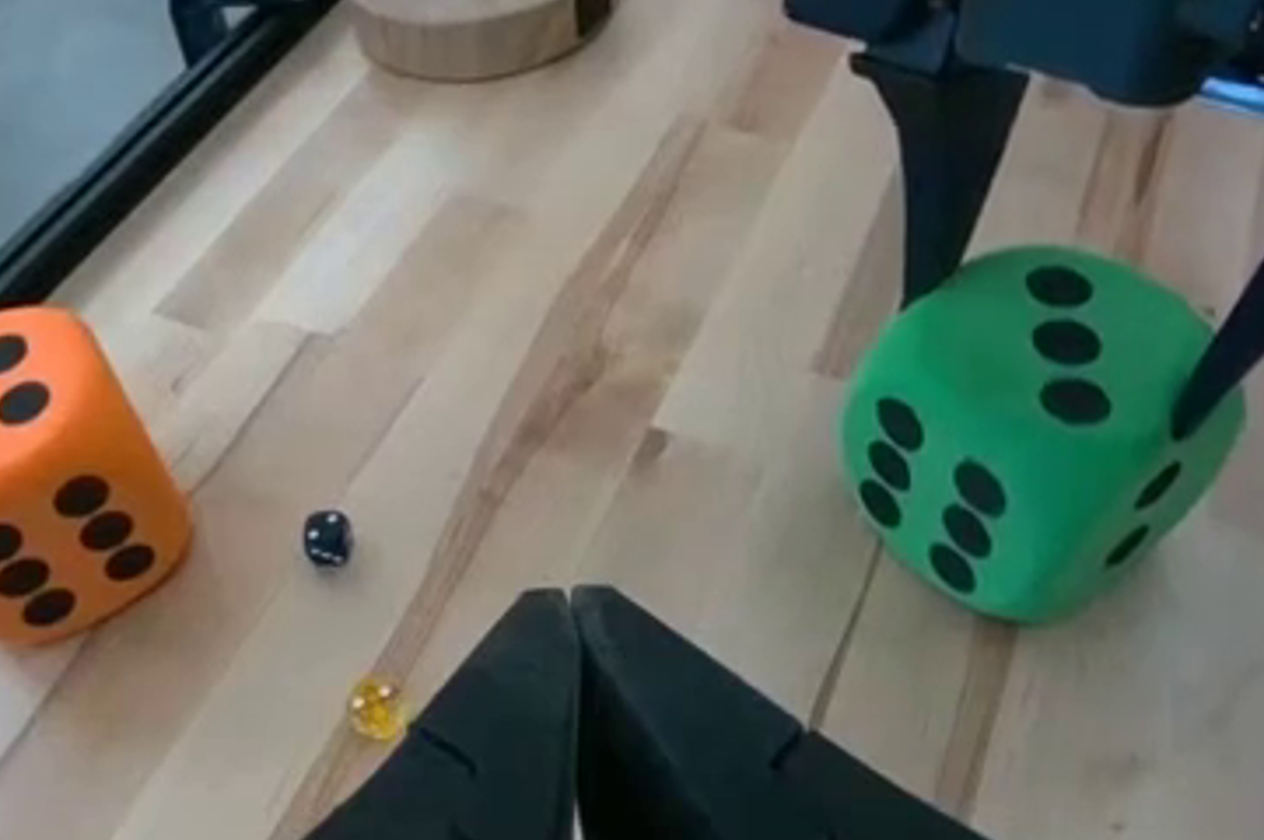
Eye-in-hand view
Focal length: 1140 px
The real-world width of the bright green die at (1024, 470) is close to 10.2 cm.
